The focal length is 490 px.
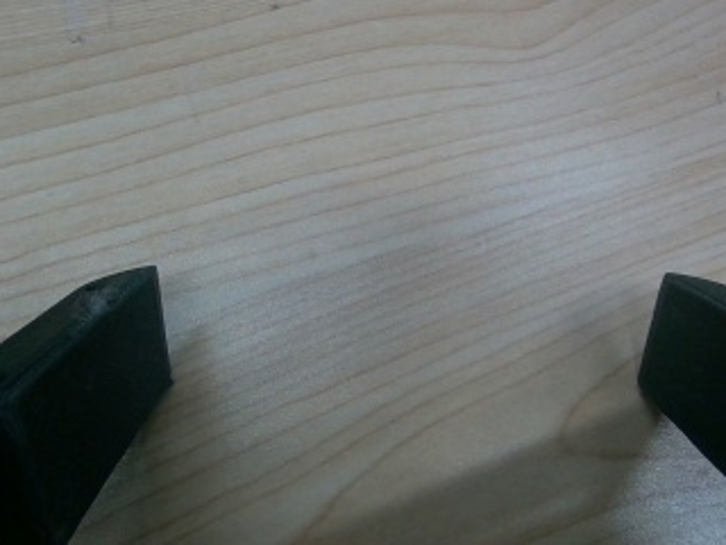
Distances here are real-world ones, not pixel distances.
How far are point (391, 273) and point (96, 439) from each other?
0.204 ft

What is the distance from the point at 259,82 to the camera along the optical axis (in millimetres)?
129

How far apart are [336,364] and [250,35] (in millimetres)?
96

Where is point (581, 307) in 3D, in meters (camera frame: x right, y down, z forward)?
(0.046, 0.007, 0.103)

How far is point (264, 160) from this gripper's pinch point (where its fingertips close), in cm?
4.8

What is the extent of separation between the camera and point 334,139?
0.12 metres

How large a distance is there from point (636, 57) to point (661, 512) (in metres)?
0.11

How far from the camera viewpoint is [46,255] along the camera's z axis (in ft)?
0.35

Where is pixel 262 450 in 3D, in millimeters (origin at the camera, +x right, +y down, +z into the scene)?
(-19, 33, 91)

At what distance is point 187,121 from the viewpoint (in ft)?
0.40

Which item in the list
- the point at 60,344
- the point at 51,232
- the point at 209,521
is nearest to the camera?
the point at 60,344

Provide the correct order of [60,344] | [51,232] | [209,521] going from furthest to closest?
[51,232] → [209,521] → [60,344]

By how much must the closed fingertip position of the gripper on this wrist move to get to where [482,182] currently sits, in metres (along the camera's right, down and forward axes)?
(0.019, -0.029, 0.003)

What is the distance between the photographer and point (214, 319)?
102 mm

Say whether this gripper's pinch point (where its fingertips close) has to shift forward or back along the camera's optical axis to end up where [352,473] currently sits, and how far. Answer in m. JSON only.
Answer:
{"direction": "back", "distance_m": 0.024}

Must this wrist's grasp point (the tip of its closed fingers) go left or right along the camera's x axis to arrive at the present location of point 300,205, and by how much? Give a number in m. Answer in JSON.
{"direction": "left", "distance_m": 0.023}

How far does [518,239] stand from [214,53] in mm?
94

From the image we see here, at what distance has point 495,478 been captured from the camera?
0.293 feet

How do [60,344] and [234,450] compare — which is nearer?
[60,344]

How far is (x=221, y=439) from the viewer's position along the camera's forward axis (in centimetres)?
9.2

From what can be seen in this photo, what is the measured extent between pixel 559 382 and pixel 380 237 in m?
0.05

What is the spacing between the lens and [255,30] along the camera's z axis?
0.448 feet

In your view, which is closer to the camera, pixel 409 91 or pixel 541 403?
pixel 541 403

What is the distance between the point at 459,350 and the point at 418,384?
11 millimetres

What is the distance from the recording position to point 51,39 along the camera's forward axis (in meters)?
0.13

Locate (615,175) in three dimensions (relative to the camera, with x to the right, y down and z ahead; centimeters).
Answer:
(6.0, -2.3, 11.7)

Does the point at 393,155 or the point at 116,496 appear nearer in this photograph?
the point at 116,496
